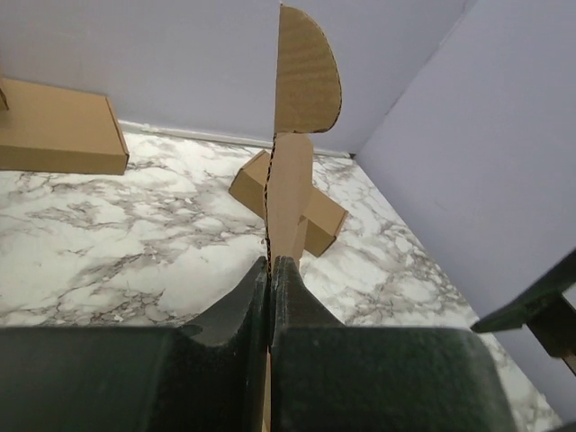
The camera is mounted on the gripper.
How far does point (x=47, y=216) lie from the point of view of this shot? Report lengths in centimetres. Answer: 38.2 centimetres
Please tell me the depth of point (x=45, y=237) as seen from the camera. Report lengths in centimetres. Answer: 36.5 centimetres
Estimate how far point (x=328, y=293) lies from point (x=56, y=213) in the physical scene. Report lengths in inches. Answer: 14.3 inches
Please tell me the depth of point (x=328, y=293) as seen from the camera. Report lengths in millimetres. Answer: 525 millimetres
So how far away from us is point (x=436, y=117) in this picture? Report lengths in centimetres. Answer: 80.5 centimetres
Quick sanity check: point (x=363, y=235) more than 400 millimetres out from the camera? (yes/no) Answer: yes
